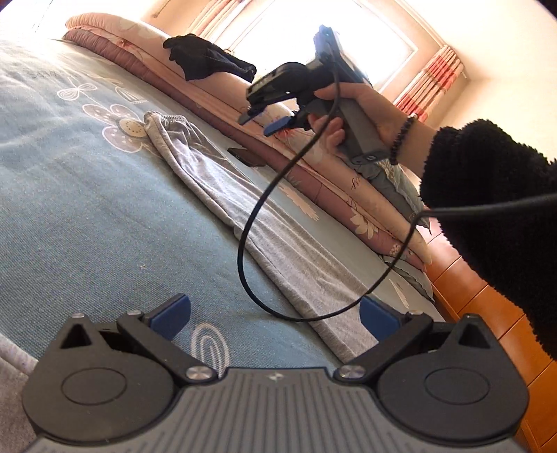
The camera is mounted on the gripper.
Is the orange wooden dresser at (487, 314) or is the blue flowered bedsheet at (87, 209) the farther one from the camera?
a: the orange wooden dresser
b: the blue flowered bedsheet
a
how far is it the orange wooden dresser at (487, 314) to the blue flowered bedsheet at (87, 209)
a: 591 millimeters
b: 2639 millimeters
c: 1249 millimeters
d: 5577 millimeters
c
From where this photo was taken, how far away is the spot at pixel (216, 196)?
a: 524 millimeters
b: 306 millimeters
b
